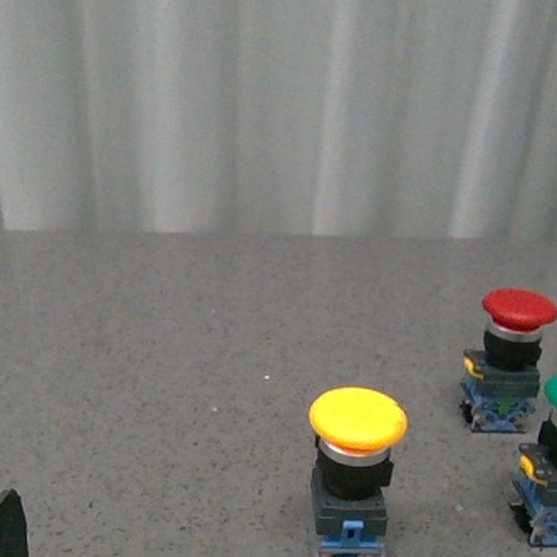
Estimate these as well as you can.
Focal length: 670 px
The yellow button seen at x=358, y=478 sideways from the fingers: how far?
Options: right 4.1 cm | left 4.1 cm
Answer: right 4.1 cm
Is the yellow button seen at x=358, y=478 still farther away than 25 cm along the line the tool tip is pointing?
Options: Yes | No
Answer: No
